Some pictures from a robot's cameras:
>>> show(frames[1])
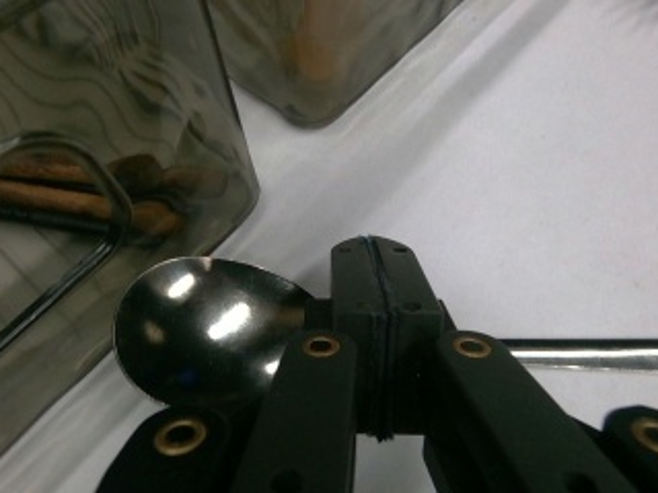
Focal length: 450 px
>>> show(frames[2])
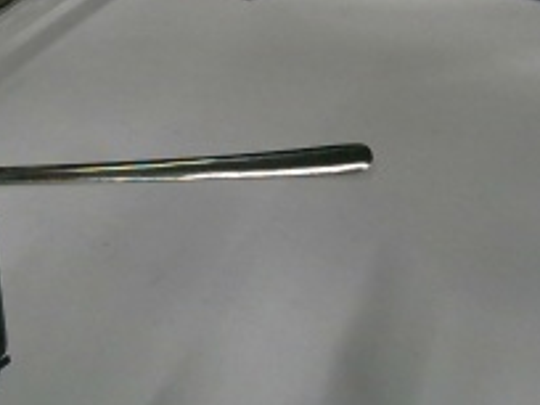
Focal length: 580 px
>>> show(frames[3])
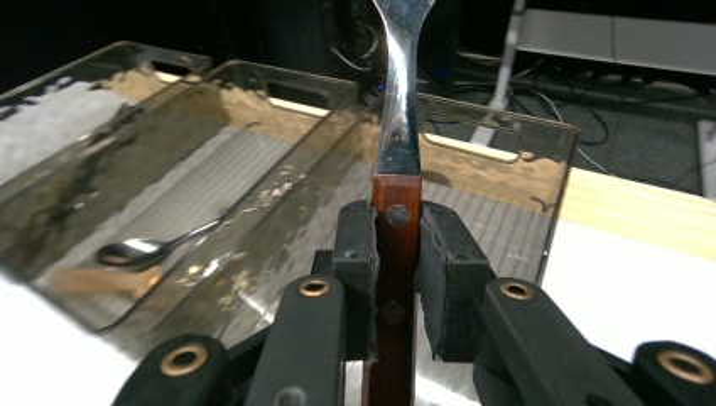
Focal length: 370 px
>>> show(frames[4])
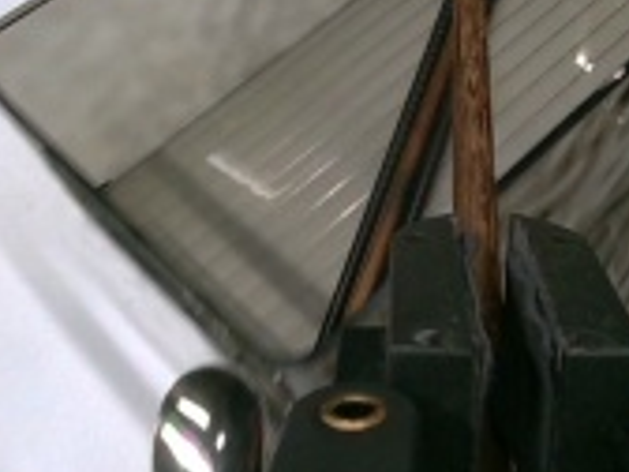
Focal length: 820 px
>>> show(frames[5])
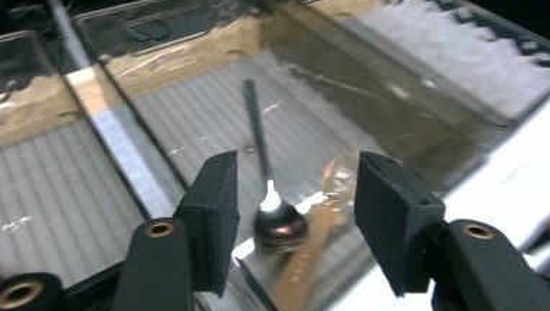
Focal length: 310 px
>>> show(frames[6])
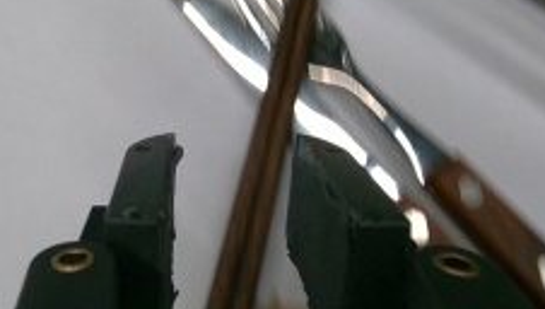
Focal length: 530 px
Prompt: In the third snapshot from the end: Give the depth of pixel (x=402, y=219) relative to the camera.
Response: Approx. 10.4 in.

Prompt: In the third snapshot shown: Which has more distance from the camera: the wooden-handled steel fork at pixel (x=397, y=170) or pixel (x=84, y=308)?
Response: Pixel (x=84, y=308).

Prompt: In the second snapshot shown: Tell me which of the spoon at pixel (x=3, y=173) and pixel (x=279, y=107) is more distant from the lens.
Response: Pixel (x=279, y=107).

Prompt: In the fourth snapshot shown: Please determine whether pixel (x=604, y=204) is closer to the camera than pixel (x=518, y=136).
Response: Yes.

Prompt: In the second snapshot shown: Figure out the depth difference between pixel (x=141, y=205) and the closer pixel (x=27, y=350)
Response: Approx. 1.4 in.

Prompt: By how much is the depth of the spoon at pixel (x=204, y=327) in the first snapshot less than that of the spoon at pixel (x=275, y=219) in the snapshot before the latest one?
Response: 4.7 in.

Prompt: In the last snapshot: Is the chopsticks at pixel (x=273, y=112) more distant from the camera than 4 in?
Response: Yes.

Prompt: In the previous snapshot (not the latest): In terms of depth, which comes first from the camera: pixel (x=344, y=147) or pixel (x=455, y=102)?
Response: Pixel (x=455, y=102).

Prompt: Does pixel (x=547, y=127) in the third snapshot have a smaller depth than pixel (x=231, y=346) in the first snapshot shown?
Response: No.

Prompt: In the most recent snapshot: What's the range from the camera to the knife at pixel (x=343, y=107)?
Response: Approx. 6.7 in.

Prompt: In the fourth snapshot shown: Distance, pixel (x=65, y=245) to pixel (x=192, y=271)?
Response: Approx. 2.0 in.

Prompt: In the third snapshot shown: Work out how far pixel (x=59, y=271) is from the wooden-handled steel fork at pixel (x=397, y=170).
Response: Approx. 12.3 in.

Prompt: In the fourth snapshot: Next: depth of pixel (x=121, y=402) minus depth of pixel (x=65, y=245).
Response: Approx. -1.6 in.

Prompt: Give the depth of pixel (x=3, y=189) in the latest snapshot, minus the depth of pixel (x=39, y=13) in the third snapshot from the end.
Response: -4.1 in.

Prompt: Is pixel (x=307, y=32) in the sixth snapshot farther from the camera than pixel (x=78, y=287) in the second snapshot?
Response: Yes.

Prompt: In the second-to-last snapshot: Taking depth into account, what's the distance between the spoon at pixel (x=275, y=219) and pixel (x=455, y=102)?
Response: Approx. 5.6 in.

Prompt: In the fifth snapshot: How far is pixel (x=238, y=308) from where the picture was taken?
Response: Approx. 7.3 in.

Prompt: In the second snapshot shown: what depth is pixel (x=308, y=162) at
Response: Approx. 7.8 in.

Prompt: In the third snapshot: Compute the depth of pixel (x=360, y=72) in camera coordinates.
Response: Approx. 61.8 in.

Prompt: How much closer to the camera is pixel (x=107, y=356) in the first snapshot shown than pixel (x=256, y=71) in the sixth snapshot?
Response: 2.3 in.

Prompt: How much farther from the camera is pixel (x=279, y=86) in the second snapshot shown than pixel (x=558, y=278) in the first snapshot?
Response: 4.2 in.

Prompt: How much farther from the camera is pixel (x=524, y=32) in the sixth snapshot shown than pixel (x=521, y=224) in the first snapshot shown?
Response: 2.4 in.

